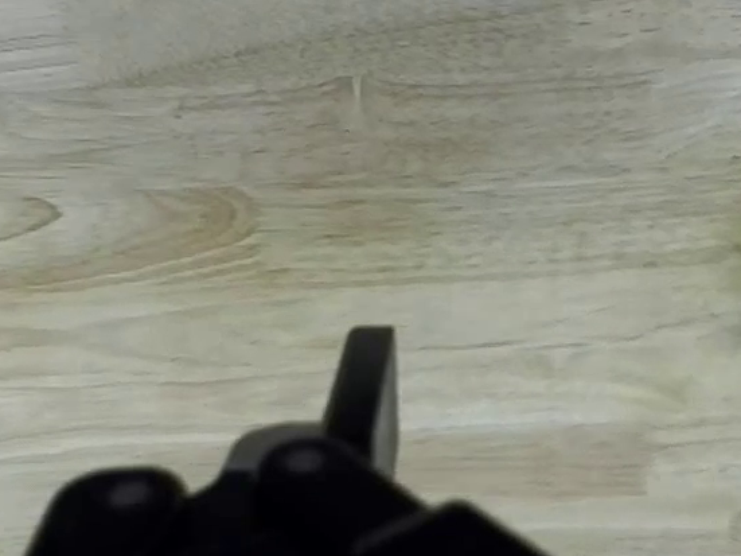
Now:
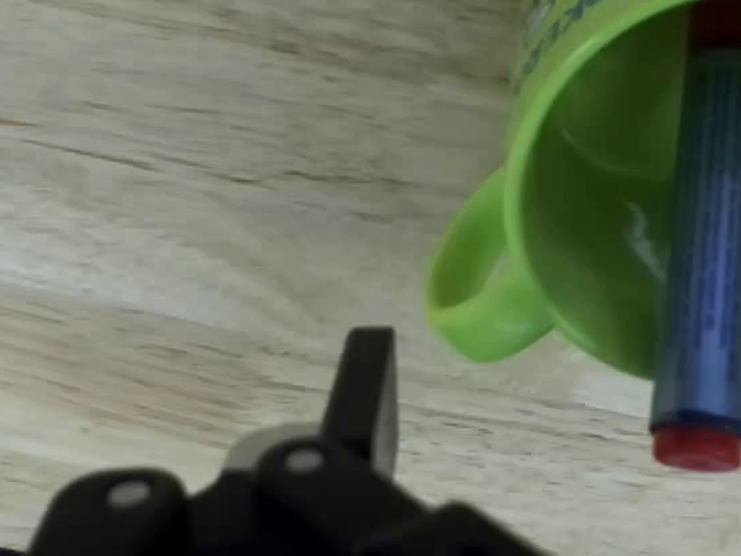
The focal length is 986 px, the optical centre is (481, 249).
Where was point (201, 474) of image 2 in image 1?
[624, 514]
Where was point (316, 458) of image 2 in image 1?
on the gripper
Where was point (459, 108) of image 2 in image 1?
out of view
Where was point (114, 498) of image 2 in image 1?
on the gripper
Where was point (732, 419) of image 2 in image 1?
out of view
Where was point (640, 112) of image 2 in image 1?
out of view
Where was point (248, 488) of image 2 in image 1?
on the gripper
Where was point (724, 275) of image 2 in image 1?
out of view
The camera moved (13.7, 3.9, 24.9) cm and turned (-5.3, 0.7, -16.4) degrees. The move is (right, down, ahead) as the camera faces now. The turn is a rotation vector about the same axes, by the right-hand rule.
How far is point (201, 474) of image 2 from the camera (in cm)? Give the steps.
Match in image 1: (624, 514)
Lens distortion: small
Without the rotation = (624, 514) rotated by (5.3, -0.7, 16.4) degrees = (543, 446)
Shift in x = 543 - 201 = 342 px
Pixels from centre = 543 - 481 = 62 px
Depth = (focal length · move right - pixels from centre · move ahead) / shift = (986 · 13.7 - 62 · 24.9) / 342 = (13508.2 - 1543.8) / 342 = 11964.4 / 342 = 35.0 cm
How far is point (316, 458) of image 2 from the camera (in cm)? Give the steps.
Match in image 1: it moves with the camera, so can't triangulate
Depth ≈ 11.5 cm
